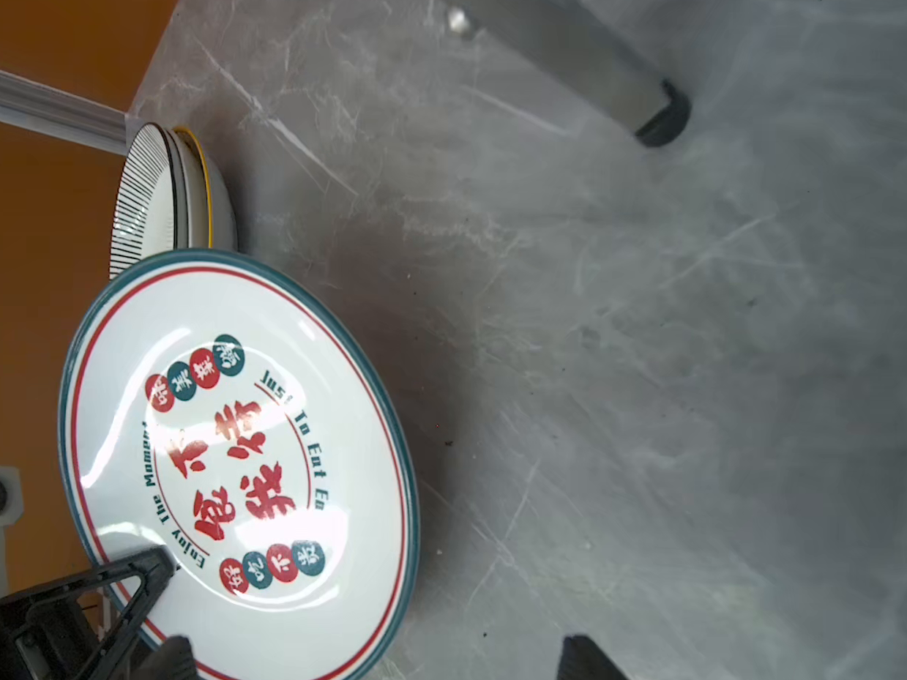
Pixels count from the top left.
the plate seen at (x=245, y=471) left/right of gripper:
left
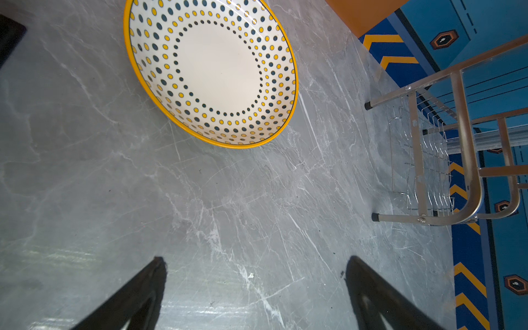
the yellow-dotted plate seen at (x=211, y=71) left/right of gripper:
left
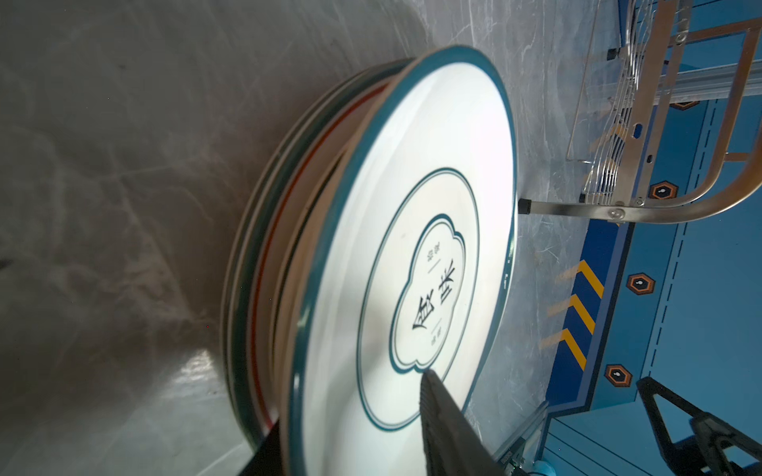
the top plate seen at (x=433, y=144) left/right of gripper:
right
